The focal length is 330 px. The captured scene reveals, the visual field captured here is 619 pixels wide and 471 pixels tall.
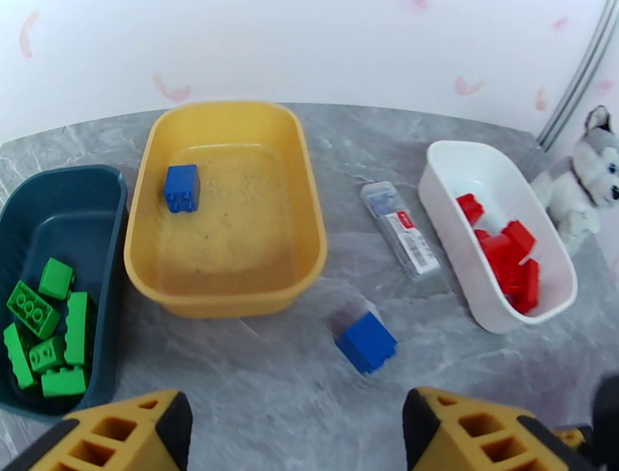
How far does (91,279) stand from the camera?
272mm

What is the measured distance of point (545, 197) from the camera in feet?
1.28

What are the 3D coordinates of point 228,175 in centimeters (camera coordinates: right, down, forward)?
(-9.2, -6.8, 36.9)

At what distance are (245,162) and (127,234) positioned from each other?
0.18 m

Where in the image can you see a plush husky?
[584,184]

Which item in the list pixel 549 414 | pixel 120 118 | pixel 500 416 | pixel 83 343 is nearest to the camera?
pixel 500 416

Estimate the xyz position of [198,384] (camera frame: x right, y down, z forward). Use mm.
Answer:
(-92, 123, 244)

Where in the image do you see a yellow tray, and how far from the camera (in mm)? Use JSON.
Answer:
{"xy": [229, 232], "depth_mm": 328}

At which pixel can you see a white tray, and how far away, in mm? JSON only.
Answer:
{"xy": [451, 200], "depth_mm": 322}

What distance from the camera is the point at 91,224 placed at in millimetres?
303

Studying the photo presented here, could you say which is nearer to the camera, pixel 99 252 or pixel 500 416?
pixel 500 416

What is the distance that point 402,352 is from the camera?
0.947 feet

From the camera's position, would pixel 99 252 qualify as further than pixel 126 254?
Yes

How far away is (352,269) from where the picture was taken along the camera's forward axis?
332 mm

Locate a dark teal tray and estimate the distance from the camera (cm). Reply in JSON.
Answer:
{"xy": [110, 184], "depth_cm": 28.4}

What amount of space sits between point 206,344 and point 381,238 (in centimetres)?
21.2

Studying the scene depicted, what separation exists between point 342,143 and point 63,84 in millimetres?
429

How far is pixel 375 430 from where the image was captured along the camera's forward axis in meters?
0.24

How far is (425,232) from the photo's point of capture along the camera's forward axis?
374 millimetres

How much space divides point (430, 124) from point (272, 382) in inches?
18.47

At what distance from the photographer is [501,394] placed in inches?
10.73
